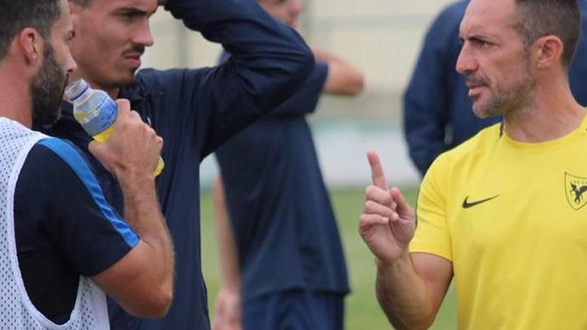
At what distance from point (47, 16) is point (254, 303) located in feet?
20.9

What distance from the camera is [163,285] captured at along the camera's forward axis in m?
7.48

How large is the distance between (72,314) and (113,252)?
0.59ft

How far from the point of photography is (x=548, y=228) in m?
8.68

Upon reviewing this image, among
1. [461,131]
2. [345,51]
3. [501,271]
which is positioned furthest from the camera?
[345,51]

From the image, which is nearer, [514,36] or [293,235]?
[514,36]

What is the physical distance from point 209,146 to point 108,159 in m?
1.85

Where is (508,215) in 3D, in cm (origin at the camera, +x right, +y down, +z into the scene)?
(61, 14, 879)

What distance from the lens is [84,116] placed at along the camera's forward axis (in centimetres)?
794

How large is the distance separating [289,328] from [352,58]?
87.2 feet

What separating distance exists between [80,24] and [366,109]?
3082 centimetres

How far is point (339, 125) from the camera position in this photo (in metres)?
39.5

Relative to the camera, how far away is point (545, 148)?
8972mm

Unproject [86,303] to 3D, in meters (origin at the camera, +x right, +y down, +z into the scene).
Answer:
(-0.50, 0.33, 7.41)

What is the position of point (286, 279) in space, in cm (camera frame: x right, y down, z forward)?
(-3, 50, 1360)

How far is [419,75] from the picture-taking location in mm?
13534

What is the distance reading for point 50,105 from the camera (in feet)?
24.9

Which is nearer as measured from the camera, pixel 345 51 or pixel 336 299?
pixel 336 299

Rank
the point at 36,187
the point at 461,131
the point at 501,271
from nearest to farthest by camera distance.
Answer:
the point at 36,187 < the point at 501,271 < the point at 461,131

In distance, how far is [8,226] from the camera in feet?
23.2

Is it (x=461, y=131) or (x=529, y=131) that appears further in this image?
(x=461, y=131)

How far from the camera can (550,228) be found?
341 inches

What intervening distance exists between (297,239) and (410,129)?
699 millimetres
